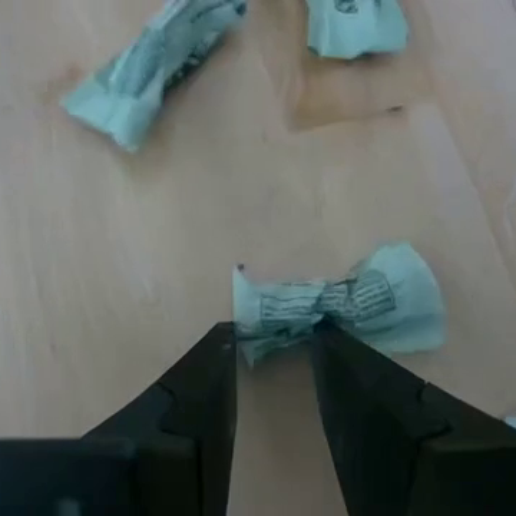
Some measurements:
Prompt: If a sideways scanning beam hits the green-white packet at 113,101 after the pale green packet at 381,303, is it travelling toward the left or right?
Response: left

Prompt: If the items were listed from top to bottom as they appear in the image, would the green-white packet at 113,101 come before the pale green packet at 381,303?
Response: yes

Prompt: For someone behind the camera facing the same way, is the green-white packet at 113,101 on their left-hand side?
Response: yes

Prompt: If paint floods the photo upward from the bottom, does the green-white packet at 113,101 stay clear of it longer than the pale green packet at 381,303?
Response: yes

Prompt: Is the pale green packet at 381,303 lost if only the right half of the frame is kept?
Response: no

